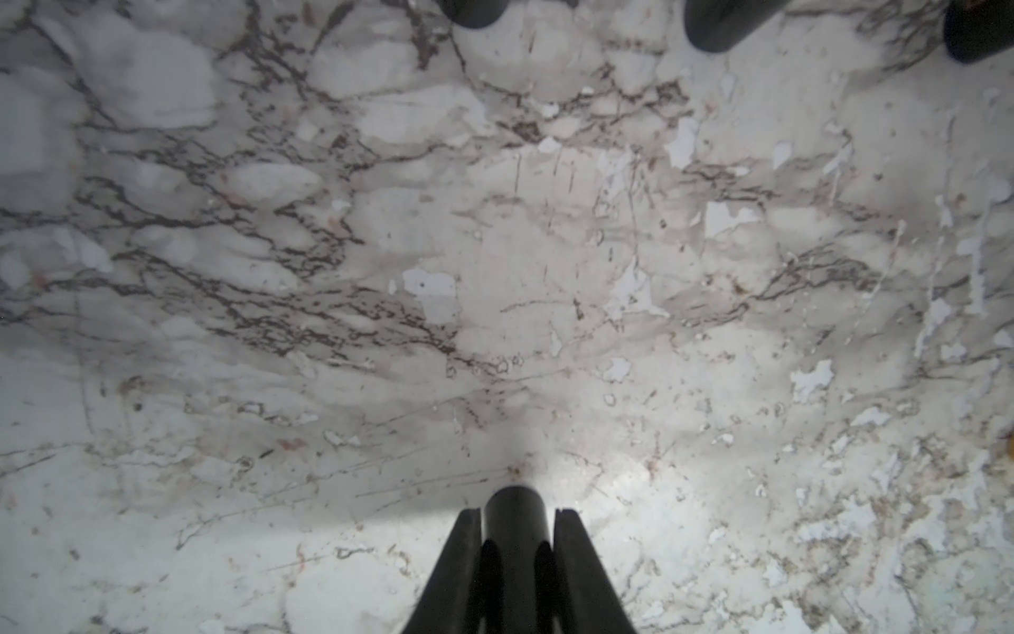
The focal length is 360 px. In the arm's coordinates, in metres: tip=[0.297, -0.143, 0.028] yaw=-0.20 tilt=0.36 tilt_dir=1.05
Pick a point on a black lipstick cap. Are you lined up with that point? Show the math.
Black lipstick cap: pixel (514, 543)
Where the gripper would land: (512, 524)
Offset right in the image ≈ 0.000 m
Offset up in the image ≈ 0.001 m
Image right, in the arm's axes = (cos(yaw), sin(yaw)) = (cos(-0.20), sin(-0.20)) = (0.980, -0.199)
Image up, in the arm's axes = (-sin(yaw), cos(yaw)) = (0.199, 0.980)
Move = offset right × image right + offset up × image up = 0.000 × (0.980, -0.199) + 0.001 × (0.199, 0.980) = (0.000, 0.001) m
Goal = tip + move = (0.297, -0.143) + (0.000, 0.001) = (0.297, -0.142) m
Distance to move = √(0.000² + 0.001²) = 0.001 m
Lined up (within 0.02 m)? 0.001 < 0.02, so yes
